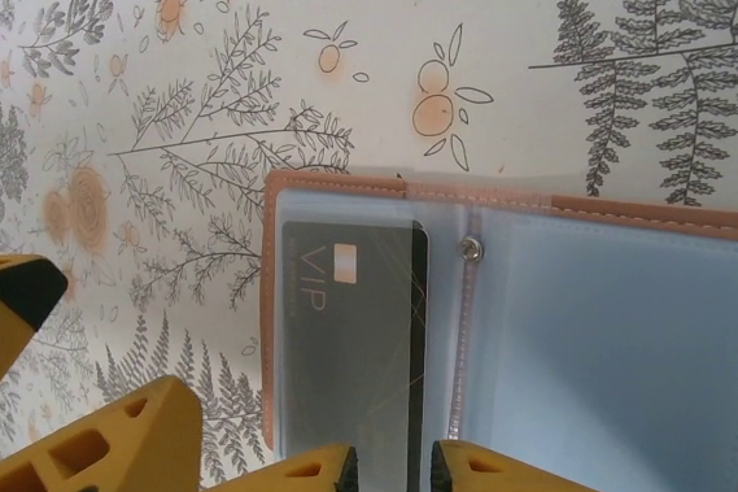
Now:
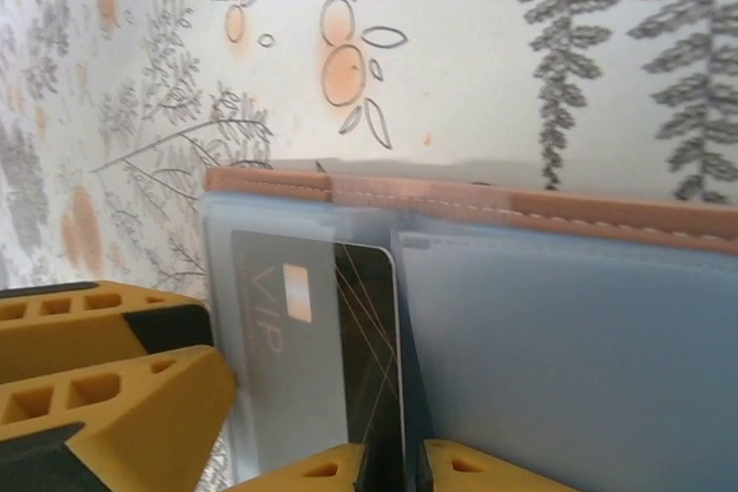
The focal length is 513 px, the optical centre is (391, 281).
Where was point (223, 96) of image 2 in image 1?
[305, 111]
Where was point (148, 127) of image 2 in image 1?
[203, 124]
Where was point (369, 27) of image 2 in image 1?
[462, 87]
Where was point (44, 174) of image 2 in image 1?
[29, 149]
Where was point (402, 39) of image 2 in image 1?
[489, 99]
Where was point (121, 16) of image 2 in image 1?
[188, 25]
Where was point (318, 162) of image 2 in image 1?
[398, 173]
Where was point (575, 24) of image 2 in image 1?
[616, 113]
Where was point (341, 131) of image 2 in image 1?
[426, 154]
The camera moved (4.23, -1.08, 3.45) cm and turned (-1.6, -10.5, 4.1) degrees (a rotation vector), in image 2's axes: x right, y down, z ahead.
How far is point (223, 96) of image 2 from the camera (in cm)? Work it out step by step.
Match in image 1: (305, 111)
Lens distortion: small
Without the rotation = (305, 111) rotated by (1.6, 10.5, -4.1) degrees = (387, 101)
Disparity in x = 387 - 223 = 164 px
Pixels from centre = 387 - 391 = -4 px
Depth = (focal length * move right - pixels from centre * move ahead) / disparity = (513 * 4.23 - (-4) * 3.45) / 164 = (2169.99 - (-13.8)) / 164 = 2183.79 / 164 = 13.3 cm
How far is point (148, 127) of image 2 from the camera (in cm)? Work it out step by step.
Match in image 1: (203, 124)
Lens distortion: small
Without the rotation = (203, 124) rotated by (1.6, 10.5, -4.1) degrees = (292, 126)
Disparity in x = 292 - 148 = 144 px
Pixels from centre = 292 - 391 = -99 px
Depth = (focal length * move right - pixels from centre * move ahead) / disparity = (513 * 4.23 - (-99) * 3.45) / 144 = (2169.99 - (-341.55)) / 144 = 2511.54 / 144 = 17.4 cm
